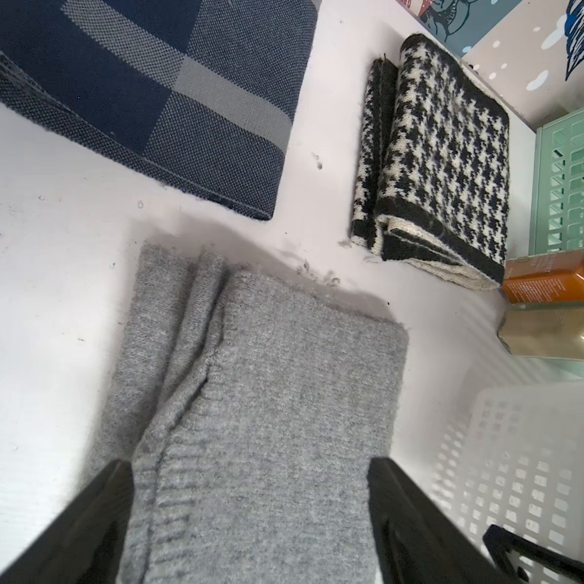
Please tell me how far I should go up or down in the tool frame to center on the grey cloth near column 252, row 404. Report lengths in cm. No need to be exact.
8 down
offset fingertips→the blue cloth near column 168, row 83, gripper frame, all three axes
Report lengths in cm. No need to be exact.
6 to the left, 10 up, 22 forward
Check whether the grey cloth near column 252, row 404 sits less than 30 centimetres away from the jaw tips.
Yes.
